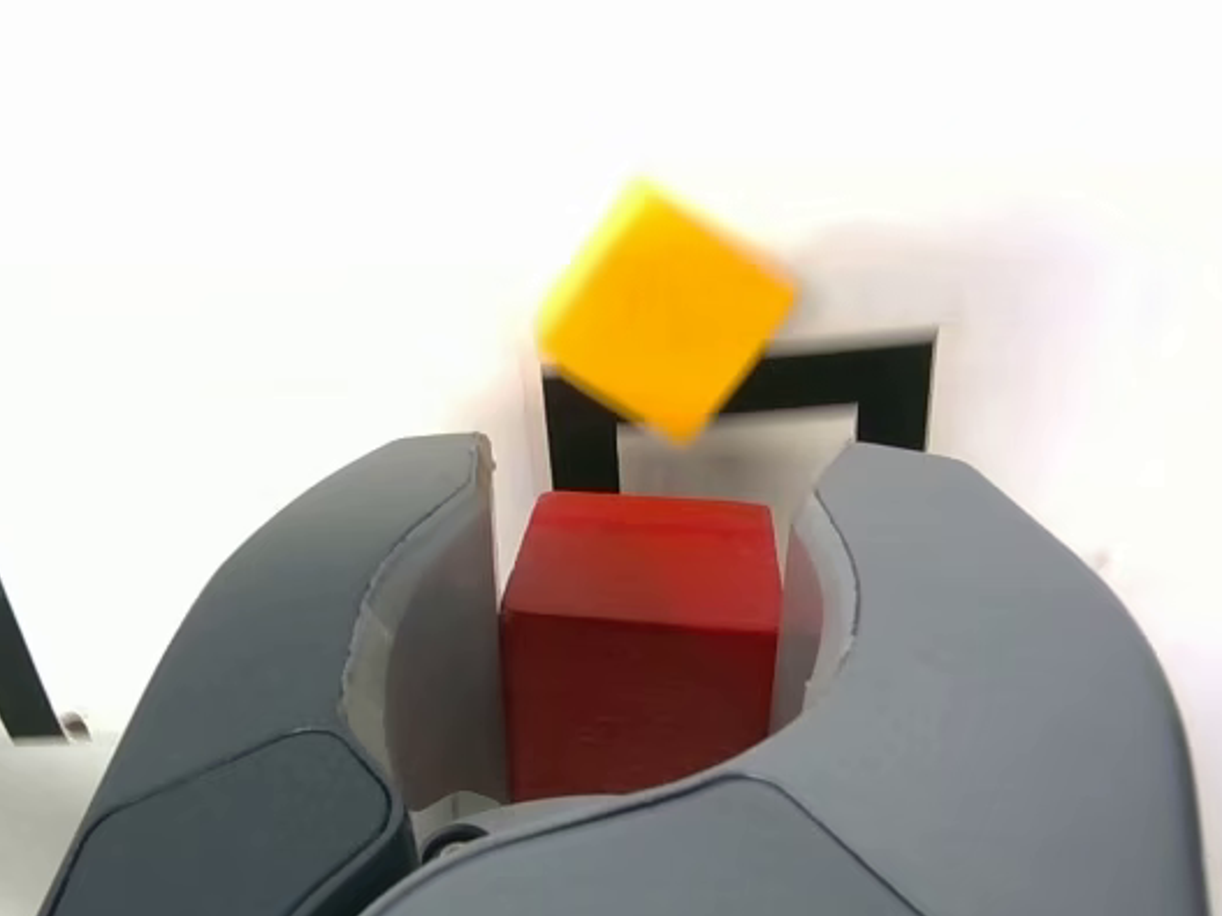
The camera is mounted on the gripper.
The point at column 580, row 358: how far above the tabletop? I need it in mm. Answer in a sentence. It's 40 millimeters up.
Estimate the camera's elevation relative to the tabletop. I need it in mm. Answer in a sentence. The camera is at 229 millimeters.
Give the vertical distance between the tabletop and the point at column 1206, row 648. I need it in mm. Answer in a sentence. Its height is 0 millimeters.
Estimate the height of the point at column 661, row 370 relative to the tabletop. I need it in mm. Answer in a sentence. Its height is 40 millimeters.
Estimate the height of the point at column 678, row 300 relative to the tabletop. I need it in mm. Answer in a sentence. It's 39 millimeters up.
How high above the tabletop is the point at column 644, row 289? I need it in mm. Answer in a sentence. It's 39 millimeters up.
